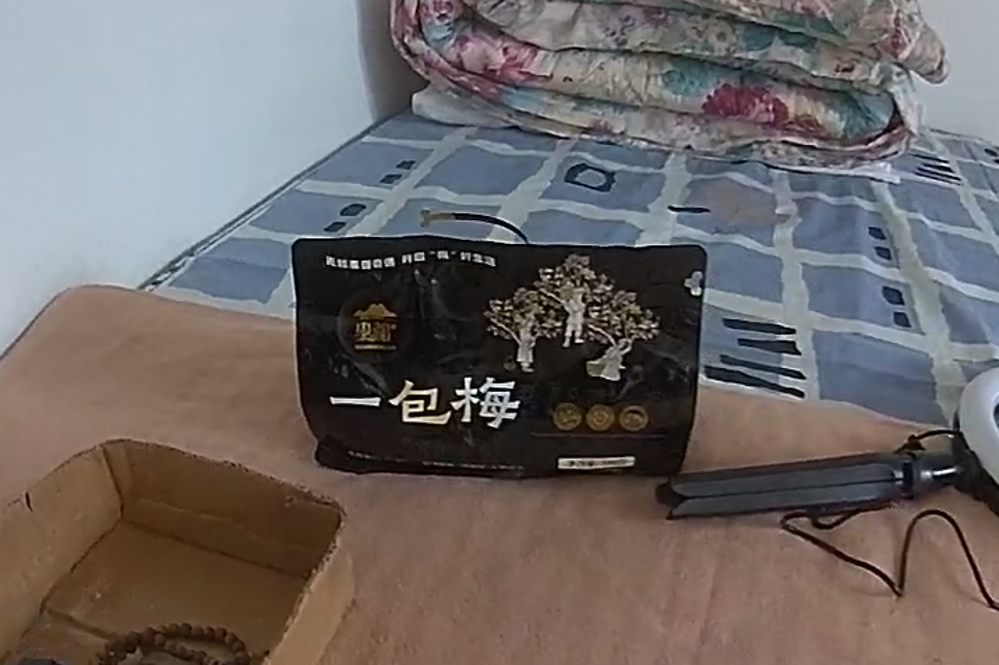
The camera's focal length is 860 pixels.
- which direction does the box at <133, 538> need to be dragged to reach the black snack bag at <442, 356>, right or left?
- right
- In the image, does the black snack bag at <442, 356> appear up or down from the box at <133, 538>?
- up
